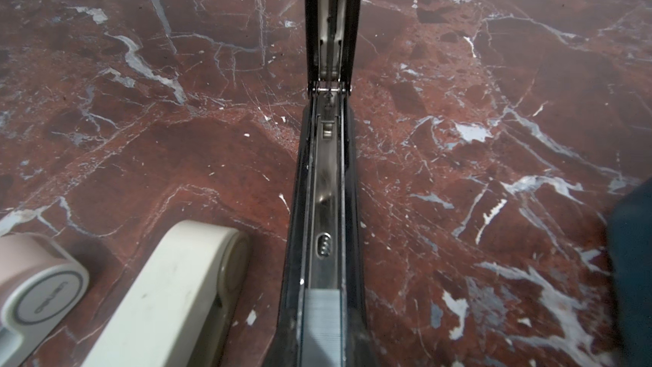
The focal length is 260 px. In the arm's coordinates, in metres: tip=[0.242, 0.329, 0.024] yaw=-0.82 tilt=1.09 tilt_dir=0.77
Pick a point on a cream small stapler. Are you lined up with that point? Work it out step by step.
Cream small stapler: pixel (152, 358)
Where the gripper would land, going straight down: (313, 320)
Gap right in the image ≈ -0.044 m
Gap up in the image ≈ -0.011 m
Image right, in the arm's axes = (cos(yaw), sin(yaw)) = (cos(-0.82), sin(-0.82)) = (0.682, -0.731)
Image up, in the arm's axes = (-sin(yaw), cos(yaw)) = (0.731, 0.682)
Move = gap right * image right + gap up * image up = -0.044 * (0.682, -0.731) + (-0.011) * (0.731, 0.682) = (-0.038, 0.025) m
New position = tip + move = (0.242, 0.329) + (-0.038, 0.025) = (0.204, 0.354) m
Distance to move = sqrt((-0.038)^2 + 0.025^2) = 0.045 m
Lined up (within 0.02 m)? 0.045 >= 0.02, so no
